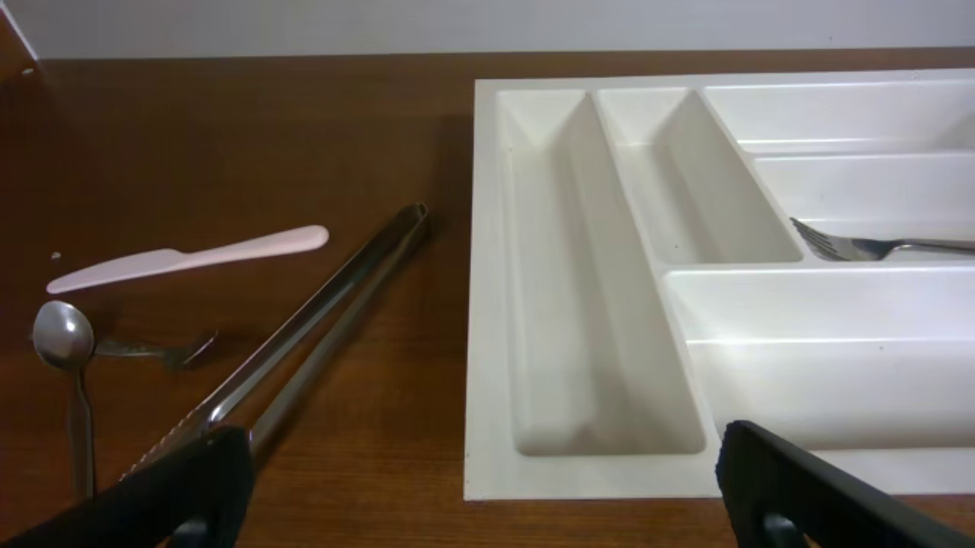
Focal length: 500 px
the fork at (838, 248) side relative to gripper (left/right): Right
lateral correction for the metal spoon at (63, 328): Left
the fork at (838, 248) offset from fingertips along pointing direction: 22.9 cm
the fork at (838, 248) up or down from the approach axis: Down
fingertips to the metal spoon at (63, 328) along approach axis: 15.6 cm
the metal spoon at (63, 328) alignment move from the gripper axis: Left 23.2 cm, then down 7.1 cm
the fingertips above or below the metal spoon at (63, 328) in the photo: Below
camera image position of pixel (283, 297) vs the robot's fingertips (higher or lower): Higher
